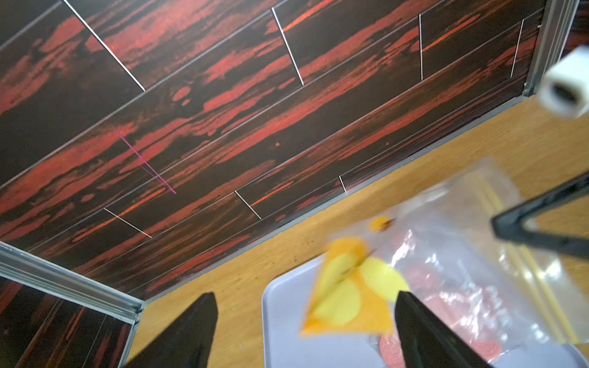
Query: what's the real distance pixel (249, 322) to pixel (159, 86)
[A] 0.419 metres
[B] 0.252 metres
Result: A
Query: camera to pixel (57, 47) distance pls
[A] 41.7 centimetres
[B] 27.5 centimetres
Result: B
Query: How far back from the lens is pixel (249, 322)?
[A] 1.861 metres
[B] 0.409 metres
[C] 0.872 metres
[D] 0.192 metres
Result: B
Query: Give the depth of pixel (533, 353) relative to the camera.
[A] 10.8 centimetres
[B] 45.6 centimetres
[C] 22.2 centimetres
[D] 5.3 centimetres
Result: C
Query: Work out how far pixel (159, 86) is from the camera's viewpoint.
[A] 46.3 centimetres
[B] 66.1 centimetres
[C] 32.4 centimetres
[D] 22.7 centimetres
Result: C
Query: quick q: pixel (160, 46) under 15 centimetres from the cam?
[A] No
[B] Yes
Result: A
